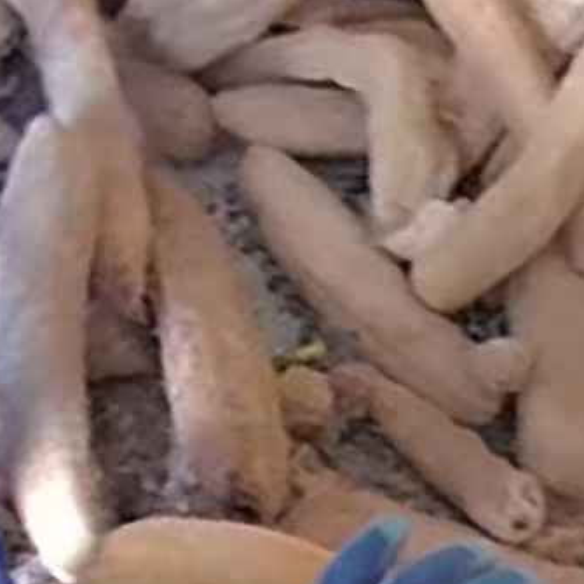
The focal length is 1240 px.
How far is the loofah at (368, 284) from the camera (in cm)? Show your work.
Endpoints: (239, 168), (515, 392)
Physical size ≈ 27.1 cm
Size in pixels = √((515 - 239)² + (392 - 168)²) = 355 px
Depth = focal length · physical size / size in pixels = 1240 · 27.1 / 355 = 94.7 cm
